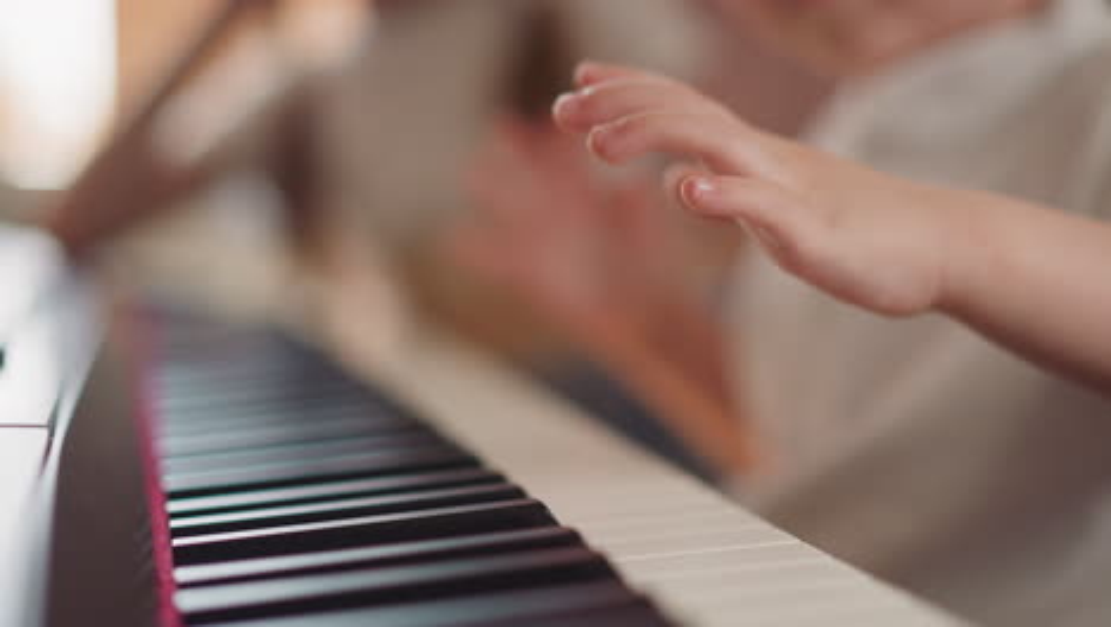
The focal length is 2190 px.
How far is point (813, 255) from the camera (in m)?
0.537
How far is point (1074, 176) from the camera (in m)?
0.727
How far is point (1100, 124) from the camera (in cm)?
71.9
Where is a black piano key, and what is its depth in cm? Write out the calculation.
Location: (373, 556)
Edges: (174, 575), (578, 537)
Apparent size = √((578 - 174)² + (575 - 537)²) = 406 px
Physical size ≈ 9.0 cm
Distance = focal length · physical size / apparent size = 2190 · 9.0 / 406 = 48.5 cm
